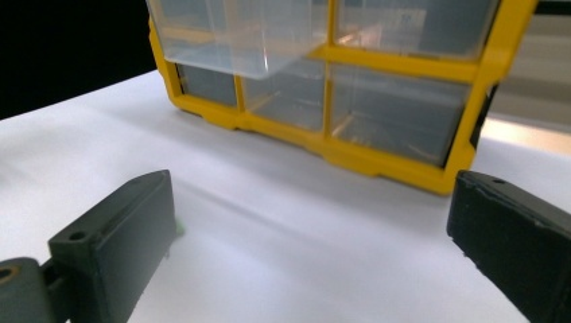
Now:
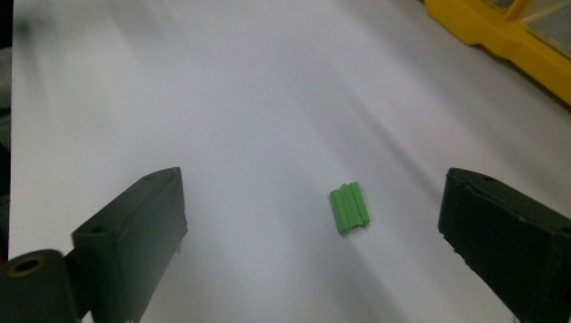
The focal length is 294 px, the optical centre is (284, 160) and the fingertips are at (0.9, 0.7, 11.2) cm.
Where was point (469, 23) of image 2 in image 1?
[226, 119]
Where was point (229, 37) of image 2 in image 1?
[65, 167]
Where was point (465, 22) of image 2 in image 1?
[224, 119]
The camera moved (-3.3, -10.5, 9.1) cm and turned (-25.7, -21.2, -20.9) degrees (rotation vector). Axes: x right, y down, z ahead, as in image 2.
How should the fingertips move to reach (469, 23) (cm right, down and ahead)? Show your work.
In image 1: (226, 119)
Lens distortion: small
Corrected for the turn = (226, 119) rotated by (25.7, 21.2, 20.9) degrees = (386, -36)
Shift in x = 386 − 469 = -83 px
Pixels from centre = 386 − 284 = 102 px
Depth = (focal length × move right − pixels from centre × move ahead) ÷ shift = (294 × (-3.3) − 102 × 9.1) ÷ (-83) = (-970.2 − 928.2) ÷ (-83) = -1898.4 ÷ (-83) = 22.9 cm
Right of the camera ≈ 14.5 cm
Down from the camera ≈ -10.8 cm
Offset = (right, down, depth) − fingertips = (14.5, -10.8, 22.9) − (0.9, 0.7, 11.2) = (13.6, -11.5, 11.7) cm
If I closed now, would that point be between the fingertips? no
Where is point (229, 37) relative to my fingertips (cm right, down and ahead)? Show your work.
In image 1: (65, 167)
Lens distortion: small
Corrected for the turn = (65, 167) rotated by (25.7, 21.2, 20.9) degrees = (218, -20)
Shift in y = -20 − 37 = -57 px
Pixels from centre = -20 − 160 = -180 px
Depth = (focal length × move down − pixels from centre × move ahead) ÷ shift = (294 × (-10.5) − (-180) × 9.1) ÷ (-57) = (-3087 − (-1638)) ÷ (-57) = -1449 ÷ (-57) = 25.4 cm
Right of the camera ≈ -4.8 cm
Down from the camera ≈ -10.8 cm
Offset = (right, down, depth) − fingertips = (-4.8, -10.8, 25.4) − (0.9, 0.7, 11.2) = (-5.7, -11.5, 14.2) cm
If I closed now, would that point be between the fingertips? no
